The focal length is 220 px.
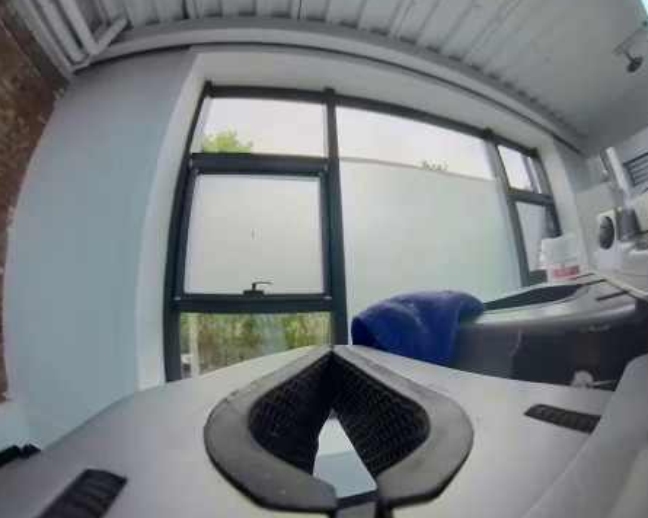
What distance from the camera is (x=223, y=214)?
1151 millimetres

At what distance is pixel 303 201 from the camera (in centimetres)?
123.9

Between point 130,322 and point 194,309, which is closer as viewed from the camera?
point 130,322

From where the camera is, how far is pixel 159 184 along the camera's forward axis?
34.27 inches

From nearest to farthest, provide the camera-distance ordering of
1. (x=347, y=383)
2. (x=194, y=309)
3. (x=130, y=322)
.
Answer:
(x=347, y=383) < (x=130, y=322) < (x=194, y=309)

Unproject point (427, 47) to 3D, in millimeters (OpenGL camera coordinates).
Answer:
(758, 1525, -1092)

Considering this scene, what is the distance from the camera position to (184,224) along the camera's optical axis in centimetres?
107.5

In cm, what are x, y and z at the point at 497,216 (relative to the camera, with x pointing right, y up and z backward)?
(144.2, 33.4, -152.7)

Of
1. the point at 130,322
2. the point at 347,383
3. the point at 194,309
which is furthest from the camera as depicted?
the point at 194,309

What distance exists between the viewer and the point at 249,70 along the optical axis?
112.6 cm

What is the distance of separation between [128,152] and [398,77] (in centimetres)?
170.9

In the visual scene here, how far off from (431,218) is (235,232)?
4.099ft

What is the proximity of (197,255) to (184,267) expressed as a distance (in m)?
0.093

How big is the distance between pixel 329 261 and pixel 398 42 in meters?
1.573

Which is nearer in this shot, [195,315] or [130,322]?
[130,322]

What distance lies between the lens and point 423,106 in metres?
1.457

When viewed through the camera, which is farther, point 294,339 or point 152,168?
point 294,339

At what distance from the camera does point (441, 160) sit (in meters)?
1.497

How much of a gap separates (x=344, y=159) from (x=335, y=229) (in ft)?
1.655

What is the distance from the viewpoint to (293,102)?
133.7 cm

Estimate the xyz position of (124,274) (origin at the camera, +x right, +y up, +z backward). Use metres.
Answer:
(-0.835, -0.080, -0.742)

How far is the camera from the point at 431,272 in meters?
1.328

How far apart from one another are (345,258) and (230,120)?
1.193 m
